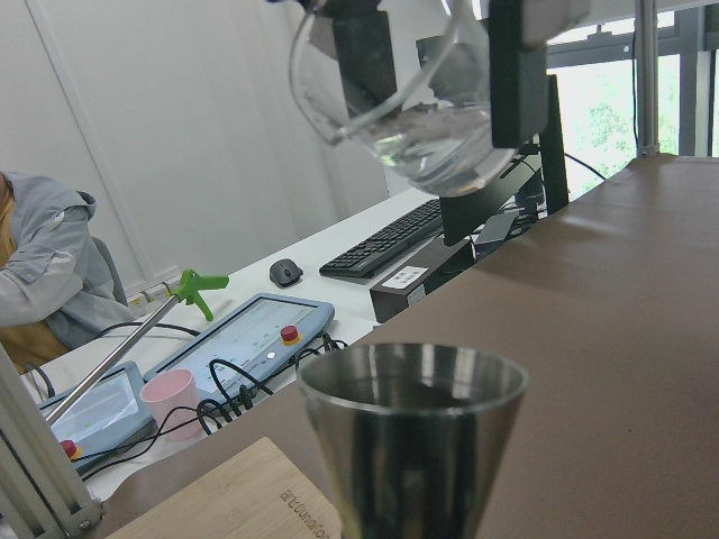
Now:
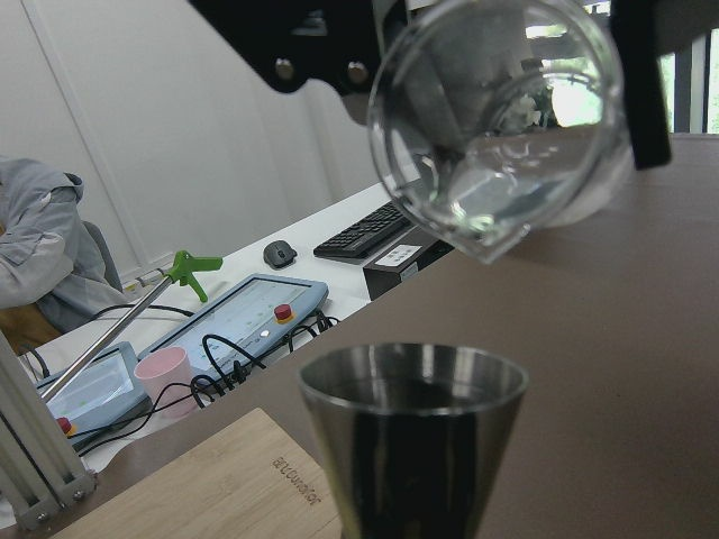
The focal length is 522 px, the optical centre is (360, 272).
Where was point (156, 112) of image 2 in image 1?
[164, 128]
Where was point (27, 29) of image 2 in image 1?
[38, 46]
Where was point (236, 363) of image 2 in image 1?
[242, 387]
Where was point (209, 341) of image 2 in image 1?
[215, 365]
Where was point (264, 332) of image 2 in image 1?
[270, 354]
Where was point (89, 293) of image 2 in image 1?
[97, 310]
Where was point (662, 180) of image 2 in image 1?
[669, 205]
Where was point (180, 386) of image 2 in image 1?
[186, 410]
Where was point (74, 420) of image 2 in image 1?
[79, 443]
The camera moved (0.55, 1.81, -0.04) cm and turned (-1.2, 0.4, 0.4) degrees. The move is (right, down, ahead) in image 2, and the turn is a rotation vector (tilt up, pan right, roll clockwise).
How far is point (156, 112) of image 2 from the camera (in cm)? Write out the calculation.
In image 1: (164, 128)
Lens distortion: small
Without the rotation = (164, 128) rotated by (1.2, -0.4, -0.4) degrees = (158, 117)
Shift in y = 117 - 112 = 5 px, too small to triangulate
Depth ~ 232.6 cm
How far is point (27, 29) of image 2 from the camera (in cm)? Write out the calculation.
In image 1: (38, 46)
Lens distortion: small
Without the rotation = (38, 46) rotated by (1.2, -0.4, -0.4) degrees = (28, 34)
Shift in y = 34 - 29 = 5 px, too small to triangulate
Depth ~ 196.4 cm
